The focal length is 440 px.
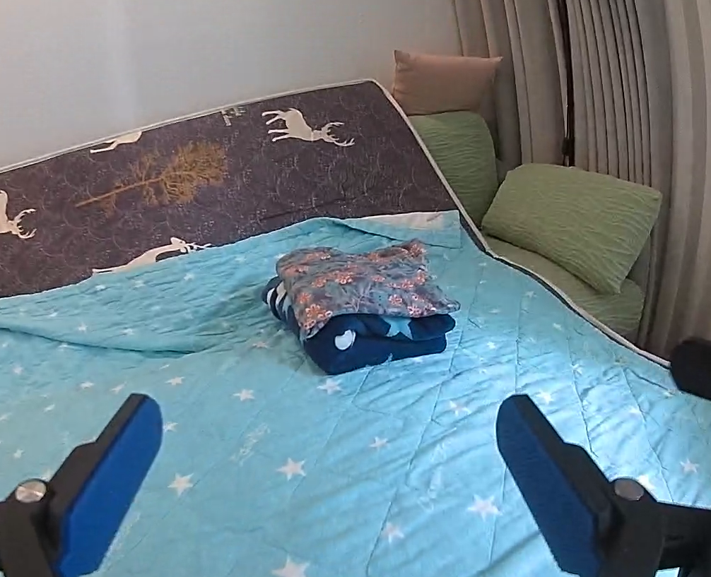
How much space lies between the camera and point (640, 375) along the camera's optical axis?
0.58 m

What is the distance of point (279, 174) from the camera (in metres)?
1.15

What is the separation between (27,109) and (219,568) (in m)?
1.39

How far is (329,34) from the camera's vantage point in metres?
1.32

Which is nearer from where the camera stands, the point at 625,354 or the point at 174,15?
the point at 625,354

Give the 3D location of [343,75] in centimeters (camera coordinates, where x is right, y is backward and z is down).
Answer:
(-3.2, -138.5, -73.5)

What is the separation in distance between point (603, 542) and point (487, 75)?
5.122ft

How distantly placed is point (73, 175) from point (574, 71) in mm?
1524

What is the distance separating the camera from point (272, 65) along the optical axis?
1.28 meters

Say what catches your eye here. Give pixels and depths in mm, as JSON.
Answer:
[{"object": "turquoise star quilt", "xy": [346, 507], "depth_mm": 351}, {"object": "folded navy garment", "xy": [382, 341], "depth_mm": 568}, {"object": "deer-print mattress", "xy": [134, 175], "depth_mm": 1079}, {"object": "folded floral garment", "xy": [367, 288], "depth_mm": 548}]

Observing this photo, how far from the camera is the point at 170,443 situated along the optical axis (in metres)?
0.44

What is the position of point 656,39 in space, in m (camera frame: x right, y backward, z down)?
(0.811, -0.811, -0.650)

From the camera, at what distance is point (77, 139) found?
1099 millimetres

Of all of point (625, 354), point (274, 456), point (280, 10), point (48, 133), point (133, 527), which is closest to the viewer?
point (133, 527)

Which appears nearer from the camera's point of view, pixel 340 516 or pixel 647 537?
pixel 647 537

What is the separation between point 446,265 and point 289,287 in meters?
0.51

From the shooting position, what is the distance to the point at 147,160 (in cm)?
110.8

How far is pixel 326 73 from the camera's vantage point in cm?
136.0
